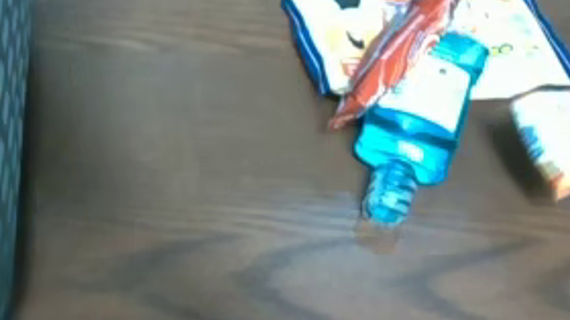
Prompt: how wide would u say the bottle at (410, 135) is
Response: It measures about 6.5 cm.

